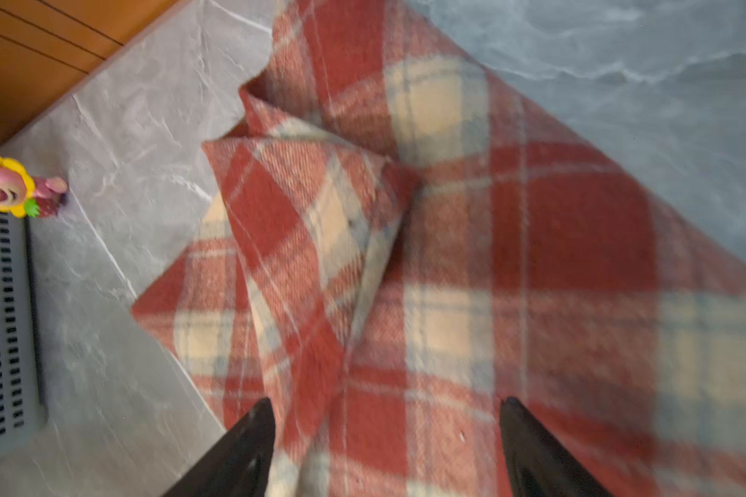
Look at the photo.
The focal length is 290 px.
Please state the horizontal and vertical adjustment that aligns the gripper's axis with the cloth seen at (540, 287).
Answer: The alignment correction needed for the cloth seen at (540, 287) in the tool frame is 61 millimetres to the right and 25 millimetres up.
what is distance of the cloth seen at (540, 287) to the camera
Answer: I'd say 111 millimetres.
